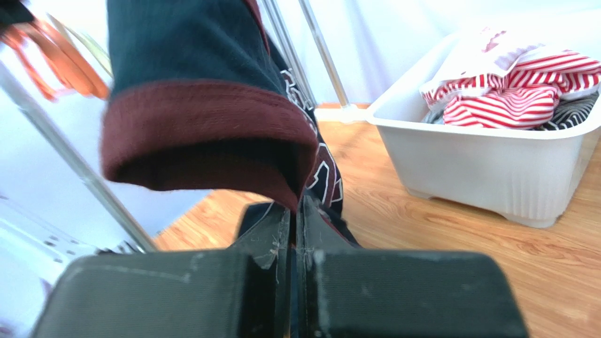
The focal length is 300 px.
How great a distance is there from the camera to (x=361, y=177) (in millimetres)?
637

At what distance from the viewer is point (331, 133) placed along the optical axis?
84.7 cm

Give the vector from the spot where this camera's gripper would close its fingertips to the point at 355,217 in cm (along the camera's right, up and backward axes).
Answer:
(10.7, -7.3, -40.1)

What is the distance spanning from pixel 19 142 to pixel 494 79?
893 mm

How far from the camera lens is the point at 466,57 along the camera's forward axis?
1.475ft

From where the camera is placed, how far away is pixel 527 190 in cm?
36.4

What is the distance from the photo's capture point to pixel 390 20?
710mm

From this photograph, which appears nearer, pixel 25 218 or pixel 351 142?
pixel 25 218

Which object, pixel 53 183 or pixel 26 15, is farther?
pixel 53 183

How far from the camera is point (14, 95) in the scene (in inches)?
15.89

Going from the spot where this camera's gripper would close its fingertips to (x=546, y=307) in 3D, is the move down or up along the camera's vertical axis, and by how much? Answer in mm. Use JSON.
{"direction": "down", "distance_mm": 136}

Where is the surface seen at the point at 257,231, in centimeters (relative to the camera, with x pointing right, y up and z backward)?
(-1.2, -2.0, -9.6)

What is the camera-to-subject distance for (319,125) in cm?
91.1

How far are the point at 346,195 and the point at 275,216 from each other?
51.0cm

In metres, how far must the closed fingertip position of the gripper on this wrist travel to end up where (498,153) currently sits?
0.31

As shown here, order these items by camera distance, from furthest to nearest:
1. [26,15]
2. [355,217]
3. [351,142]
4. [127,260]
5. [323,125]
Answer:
1. [323,125]
2. [351,142]
3. [355,217]
4. [26,15]
5. [127,260]

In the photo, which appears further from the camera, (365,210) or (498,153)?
(365,210)

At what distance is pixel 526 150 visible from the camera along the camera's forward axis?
1.067 feet

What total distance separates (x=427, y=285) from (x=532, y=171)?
40.0cm

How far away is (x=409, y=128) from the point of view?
40.9 cm

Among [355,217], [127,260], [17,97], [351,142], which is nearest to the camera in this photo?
[127,260]

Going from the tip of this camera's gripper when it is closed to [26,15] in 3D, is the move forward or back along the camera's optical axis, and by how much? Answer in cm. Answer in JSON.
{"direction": "forward", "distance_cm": 14.5}

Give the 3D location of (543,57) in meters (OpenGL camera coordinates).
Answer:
(0.306, 0.138, -0.373)

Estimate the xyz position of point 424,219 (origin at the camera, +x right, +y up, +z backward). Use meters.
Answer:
(0.206, -0.084, -0.488)

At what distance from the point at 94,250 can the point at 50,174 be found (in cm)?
34.2

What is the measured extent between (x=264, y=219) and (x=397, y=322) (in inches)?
3.24

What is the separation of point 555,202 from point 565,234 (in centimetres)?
5.7
